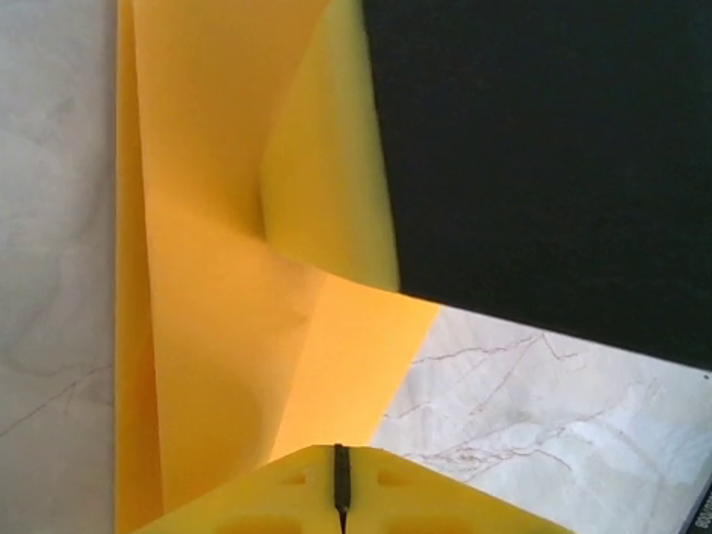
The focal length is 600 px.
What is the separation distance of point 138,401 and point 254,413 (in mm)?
23

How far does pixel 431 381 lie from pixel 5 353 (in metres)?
0.098

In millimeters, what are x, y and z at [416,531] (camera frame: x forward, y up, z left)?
(71, -32, -7)

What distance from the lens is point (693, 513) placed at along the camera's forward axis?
0.334m

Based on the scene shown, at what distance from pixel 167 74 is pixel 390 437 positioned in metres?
0.093

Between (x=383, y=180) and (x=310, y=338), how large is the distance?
0.057 m

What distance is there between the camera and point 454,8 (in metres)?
0.058

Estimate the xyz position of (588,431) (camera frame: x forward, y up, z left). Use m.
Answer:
(0.222, -0.061, -0.086)

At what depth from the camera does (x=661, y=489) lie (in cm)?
28.9

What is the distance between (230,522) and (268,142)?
0.207 feet

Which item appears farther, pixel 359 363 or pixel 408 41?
pixel 359 363

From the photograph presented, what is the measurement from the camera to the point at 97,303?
0.088m

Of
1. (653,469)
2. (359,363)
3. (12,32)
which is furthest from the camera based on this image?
(653,469)

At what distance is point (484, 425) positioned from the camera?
16.8 centimetres

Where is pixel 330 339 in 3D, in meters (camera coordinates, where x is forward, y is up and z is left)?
(0.120, -0.015, 0.005)

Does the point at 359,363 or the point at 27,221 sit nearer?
the point at 27,221

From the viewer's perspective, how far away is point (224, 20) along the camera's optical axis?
0.097 metres

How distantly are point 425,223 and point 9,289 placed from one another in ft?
0.188

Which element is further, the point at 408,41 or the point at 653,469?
the point at 653,469

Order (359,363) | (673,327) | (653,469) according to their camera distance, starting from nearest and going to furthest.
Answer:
1. (673,327)
2. (359,363)
3. (653,469)

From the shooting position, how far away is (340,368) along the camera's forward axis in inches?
4.85

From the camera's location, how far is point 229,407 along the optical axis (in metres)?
0.104

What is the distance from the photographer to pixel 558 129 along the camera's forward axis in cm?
5.4
